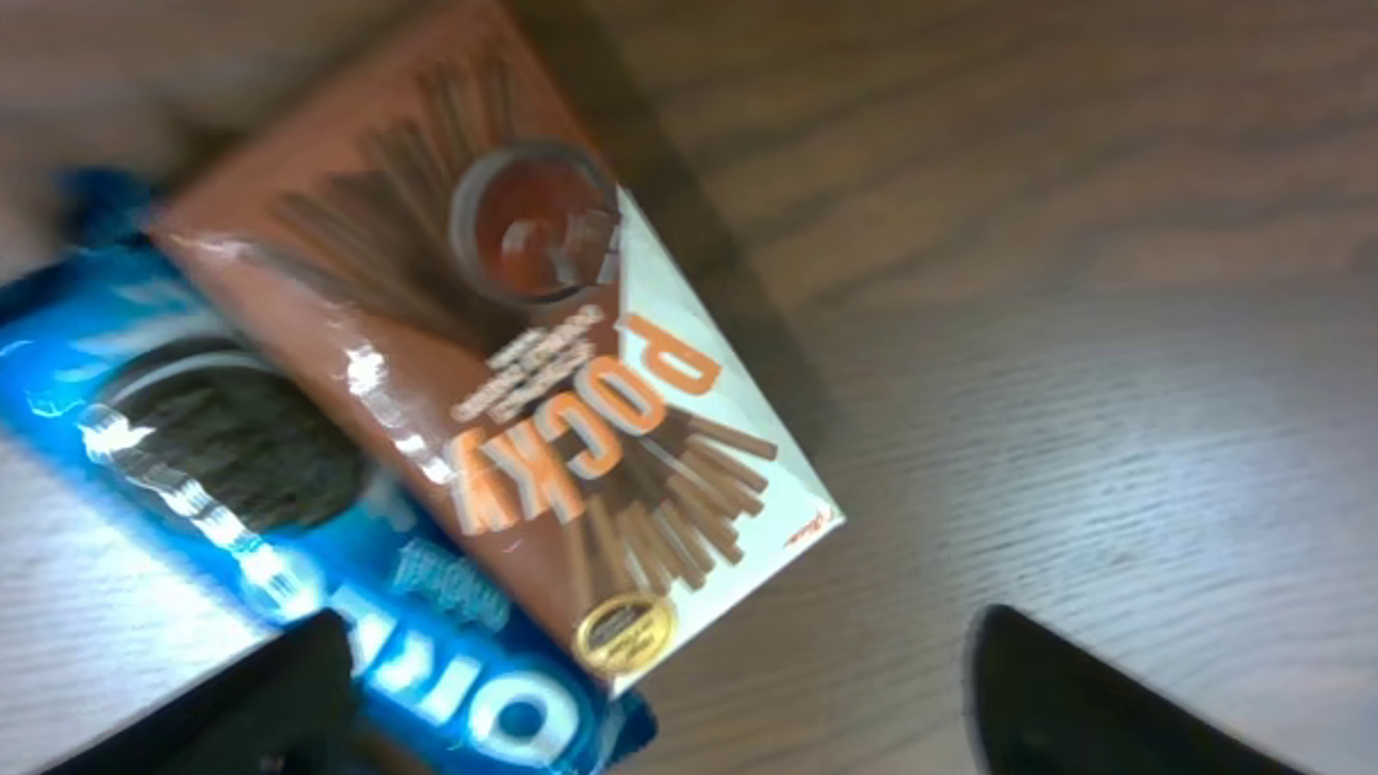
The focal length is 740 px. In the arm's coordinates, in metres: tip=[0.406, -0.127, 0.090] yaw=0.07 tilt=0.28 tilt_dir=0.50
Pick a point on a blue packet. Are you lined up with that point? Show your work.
Blue packet: pixel (96, 355)
Spot straight below the gripper: (572, 456)
Offset right in the picture ~ -0.082 m
Offset up in the picture ~ 0.030 m
Picture right, in the arm's axes = (cos(yaw), sin(yaw)) = (cos(0.07), sin(0.07)) = (0.998, 0.070)
Picture up, in the arm's axes = (-sin(yaw), cos(yaw)) = (-0.070, 0.998)
Move = offset right * picture right + offset up * picture up = -0.082 * (0.998, 0.070) + 0.030 * (-0.070, 0.998) = (-0.084, 0.024) m
Target = tip + move = (0.406, -0.127) + (-0.084, 0.024) = (0.322, -0.103) m
Distance to move = sqrt((-0.084)**2 + 0.024**2) = 0.087 m
Lined up (within 0.02 m)? 0.087 >= 0.02, so no
